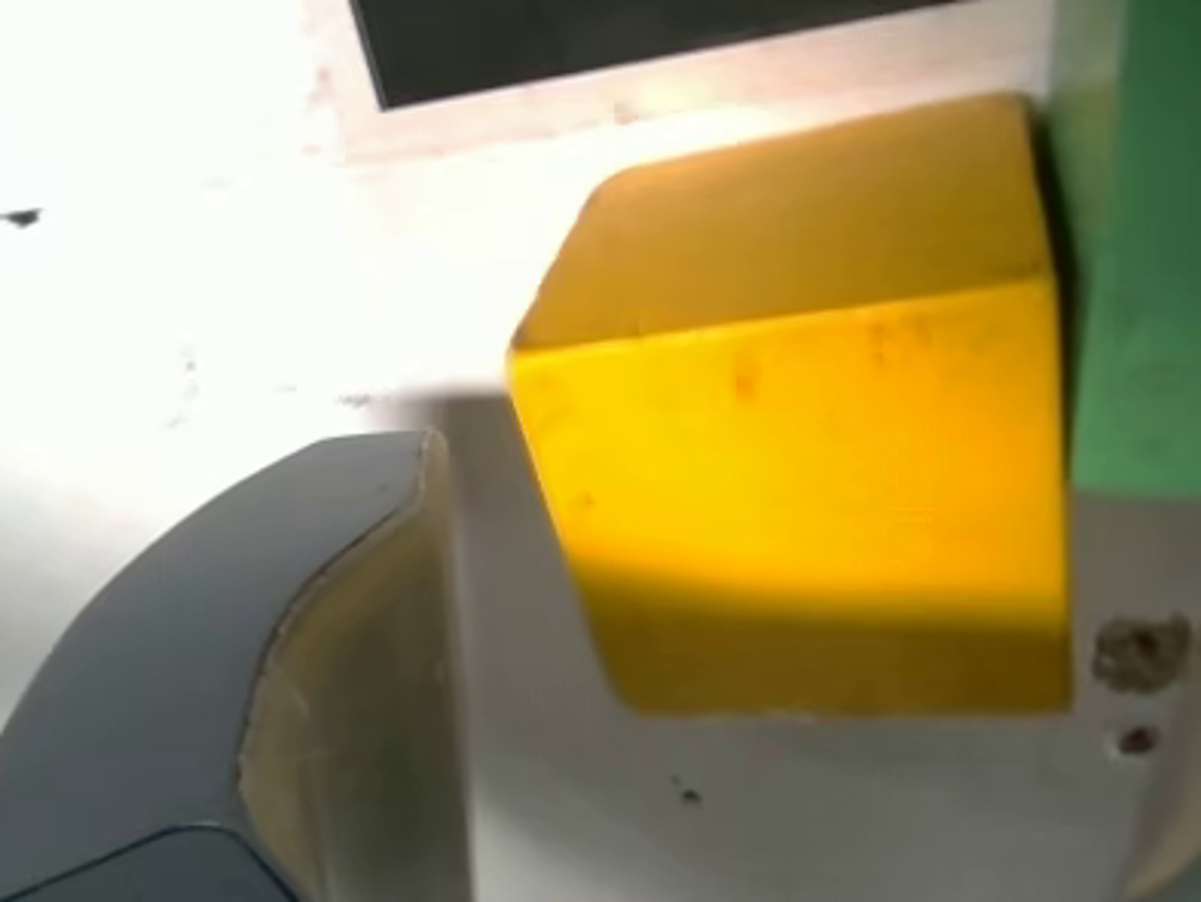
> distance from camera to the yellow cube?
1. 0.013 m
2. 0.046 m
3. 0.088 m
4. 0.024 m
3. 0.088 m
> Planning a pinch grasp on the yellow cube: how wide is it?
1. 0.019 m
2. 0.039 m
3. 0.082 m
2. 0.039 m
